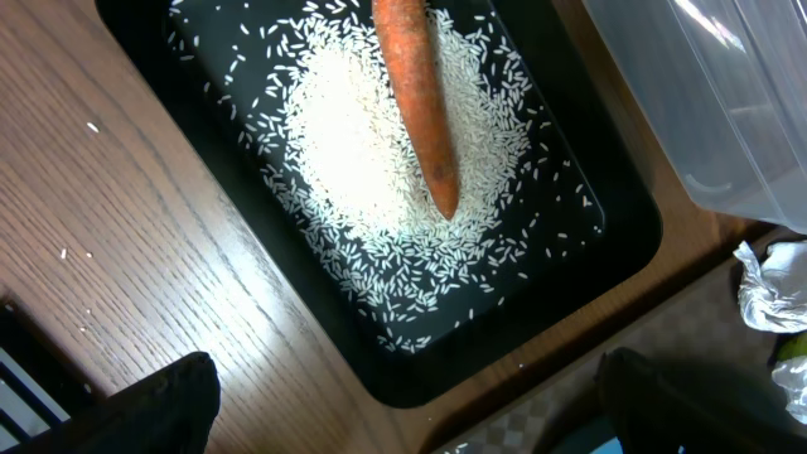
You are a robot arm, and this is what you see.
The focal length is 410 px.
### What left/right and up/down correction puts the carrot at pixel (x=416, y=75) dead ahead of the jaws? Use cm. Number only. Count left and up as positive.
-0.6, 5.0

### Please estimate the fingertips' distance from the black tray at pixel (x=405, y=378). Use cm. Number only.
16.7

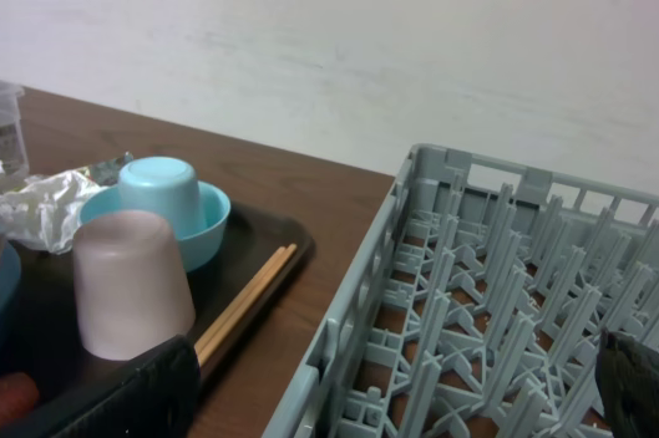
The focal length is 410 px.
### Please estimate the fingertips' distance from the light blue bowl at pixel (x=199, y=246). Use cm. Number only.
29.1

